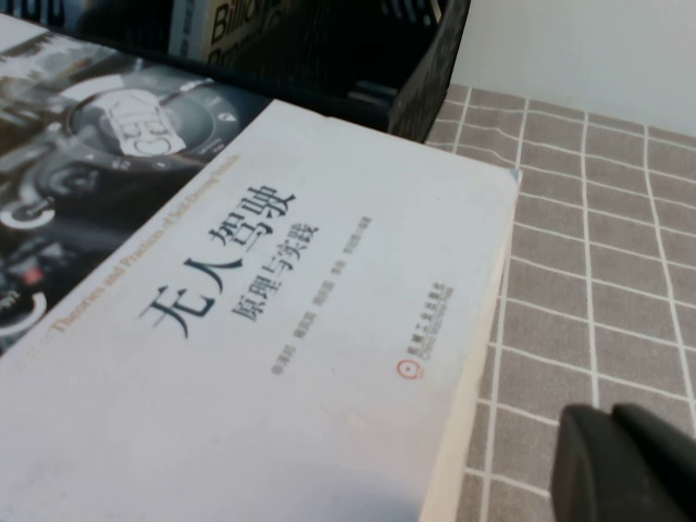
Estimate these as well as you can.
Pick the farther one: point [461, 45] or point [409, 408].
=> point [461, 45]
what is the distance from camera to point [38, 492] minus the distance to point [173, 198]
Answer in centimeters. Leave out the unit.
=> -7.9
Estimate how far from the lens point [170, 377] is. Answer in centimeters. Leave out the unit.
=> 15.8
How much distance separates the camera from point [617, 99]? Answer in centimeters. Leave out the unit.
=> 53.6
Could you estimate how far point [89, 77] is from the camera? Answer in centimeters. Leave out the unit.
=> 25.9
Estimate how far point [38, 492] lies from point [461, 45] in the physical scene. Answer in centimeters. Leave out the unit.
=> 49.3
